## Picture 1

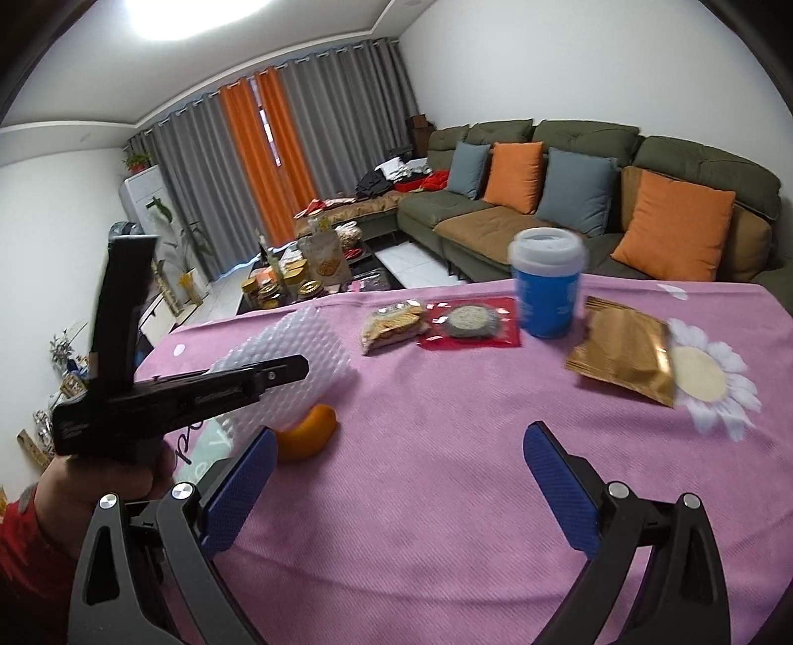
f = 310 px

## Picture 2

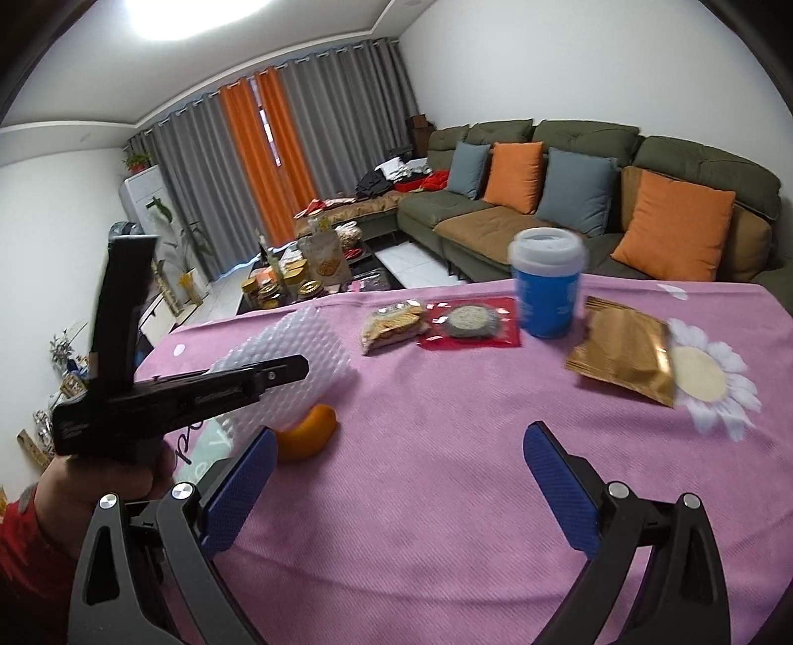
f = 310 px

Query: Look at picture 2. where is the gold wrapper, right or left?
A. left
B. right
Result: B
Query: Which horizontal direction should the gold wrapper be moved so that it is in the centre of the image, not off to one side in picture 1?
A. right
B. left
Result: B
